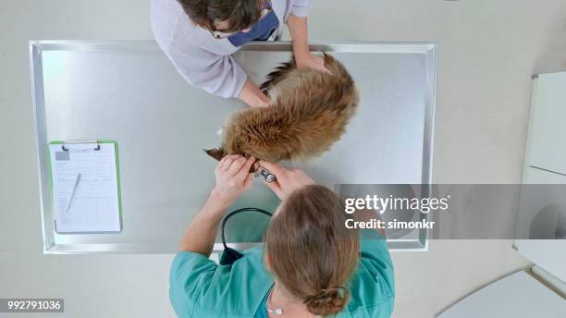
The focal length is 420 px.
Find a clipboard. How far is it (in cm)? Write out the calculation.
Pixel: (85, 187)
Endpoints: (79, 140), (92, 233)
Apparent size = √((92 − 79)² + (233 − 140)²) = 94 px
Real size ≈ 31.5 cm
Depth = focal length × real size / apparent size = 420 × 31.5 / 94 = 140.7 cm
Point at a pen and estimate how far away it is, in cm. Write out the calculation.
Pixel: (73, 191)
Endpoints: (67, 211), (79, 174)
Apparent size = √((79 − 67)² + (211 − 174)²) = 39 px
Real size ≈ 13.3 cm
Depth = focal length × real size / apparent size = 420 × 13.3 / 39 = 143.2 cm
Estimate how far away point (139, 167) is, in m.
1.43
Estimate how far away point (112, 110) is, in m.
1.40
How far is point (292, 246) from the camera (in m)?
1.03
